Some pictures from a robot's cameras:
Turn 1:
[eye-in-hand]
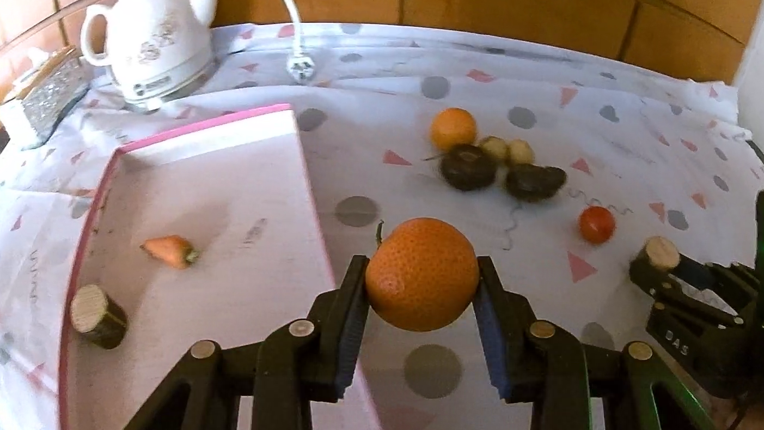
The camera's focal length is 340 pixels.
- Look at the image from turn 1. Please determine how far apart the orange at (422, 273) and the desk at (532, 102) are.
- Around 31.5 centimetres.
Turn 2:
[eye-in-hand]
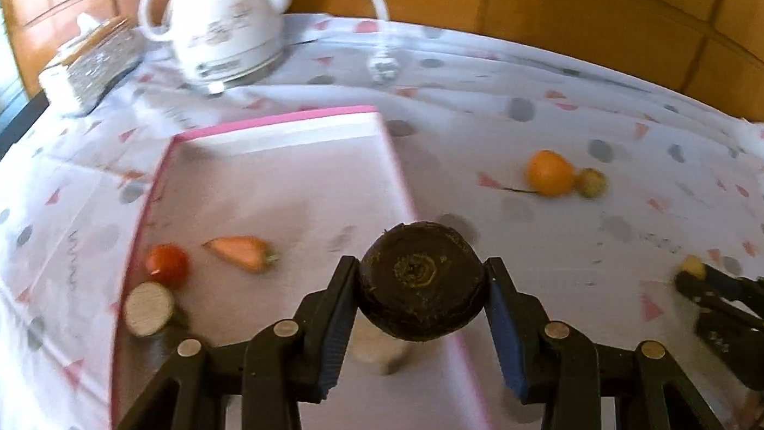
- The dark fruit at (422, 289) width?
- Around 4.1 centimetres.
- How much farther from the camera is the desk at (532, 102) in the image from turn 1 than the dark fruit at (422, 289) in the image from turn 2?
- 26.4 centimetres.
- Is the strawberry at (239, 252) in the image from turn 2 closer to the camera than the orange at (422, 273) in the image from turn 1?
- No.
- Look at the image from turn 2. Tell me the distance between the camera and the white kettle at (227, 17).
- Around 28.9 centimetres.
